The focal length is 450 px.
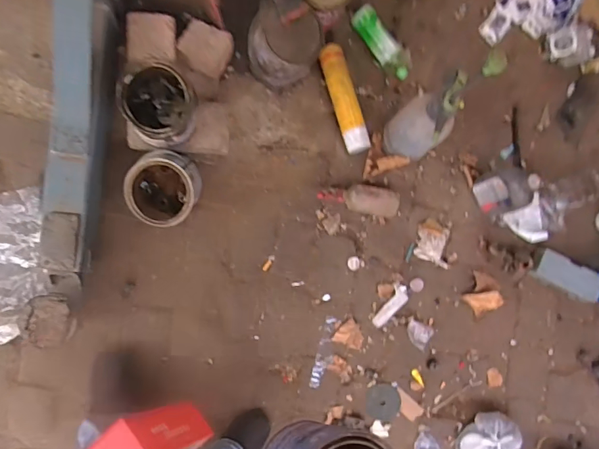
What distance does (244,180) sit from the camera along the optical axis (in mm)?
1217

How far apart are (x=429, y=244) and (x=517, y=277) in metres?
0.259

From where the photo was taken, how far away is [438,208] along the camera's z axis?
1.279m

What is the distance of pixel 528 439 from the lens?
124.6 centimetres

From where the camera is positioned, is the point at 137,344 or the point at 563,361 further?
the point at 563,361

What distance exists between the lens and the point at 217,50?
1.128 meters

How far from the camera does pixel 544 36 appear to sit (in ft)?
4.225

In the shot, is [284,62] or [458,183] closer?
[284,62]

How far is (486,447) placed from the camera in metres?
1.150

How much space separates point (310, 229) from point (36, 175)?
0.717 meters

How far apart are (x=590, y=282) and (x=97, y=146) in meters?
1.329

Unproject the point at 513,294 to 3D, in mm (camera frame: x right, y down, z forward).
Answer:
(585, 196, 1245)

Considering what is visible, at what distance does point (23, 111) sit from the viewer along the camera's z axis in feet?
3.823

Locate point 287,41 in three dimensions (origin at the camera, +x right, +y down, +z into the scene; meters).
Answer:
(-0.030, -0.413, 1.092)

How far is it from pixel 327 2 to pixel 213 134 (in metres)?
0.410

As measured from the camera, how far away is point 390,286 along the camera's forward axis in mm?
1225

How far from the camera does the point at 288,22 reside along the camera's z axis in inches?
42.49

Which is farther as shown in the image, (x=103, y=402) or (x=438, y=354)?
(x=438, y=354)

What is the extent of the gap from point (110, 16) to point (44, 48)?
0.234 metres

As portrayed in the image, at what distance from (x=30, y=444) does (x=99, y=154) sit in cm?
78.0

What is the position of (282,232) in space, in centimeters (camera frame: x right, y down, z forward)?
(-4.7, 2.7, 122.5)
